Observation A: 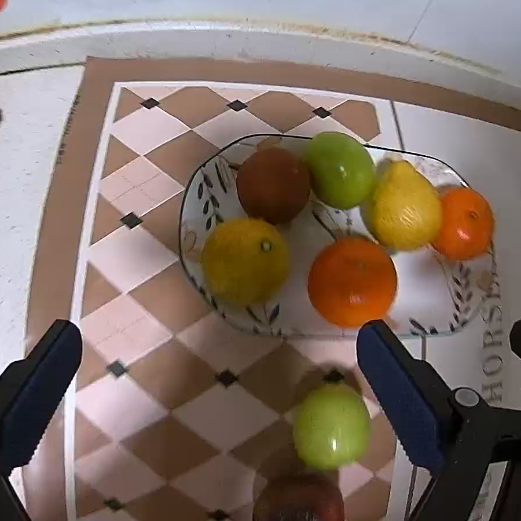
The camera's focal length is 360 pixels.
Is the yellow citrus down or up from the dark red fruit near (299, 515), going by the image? up
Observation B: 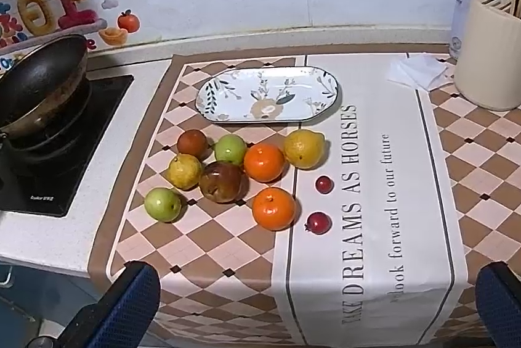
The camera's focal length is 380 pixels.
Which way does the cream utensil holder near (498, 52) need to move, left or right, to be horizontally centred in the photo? left
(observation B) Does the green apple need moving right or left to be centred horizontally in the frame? right
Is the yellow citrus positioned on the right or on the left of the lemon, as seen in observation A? left
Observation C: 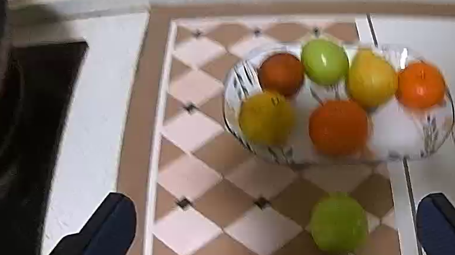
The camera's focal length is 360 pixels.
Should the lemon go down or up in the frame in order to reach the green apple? up
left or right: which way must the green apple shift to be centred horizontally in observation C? left
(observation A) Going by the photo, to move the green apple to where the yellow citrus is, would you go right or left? left
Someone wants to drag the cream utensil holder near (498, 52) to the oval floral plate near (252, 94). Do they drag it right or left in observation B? left
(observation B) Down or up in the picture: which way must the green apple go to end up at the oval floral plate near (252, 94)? up
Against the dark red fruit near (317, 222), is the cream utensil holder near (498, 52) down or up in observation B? up
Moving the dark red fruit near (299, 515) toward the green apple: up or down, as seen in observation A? up
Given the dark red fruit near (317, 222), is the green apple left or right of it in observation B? left
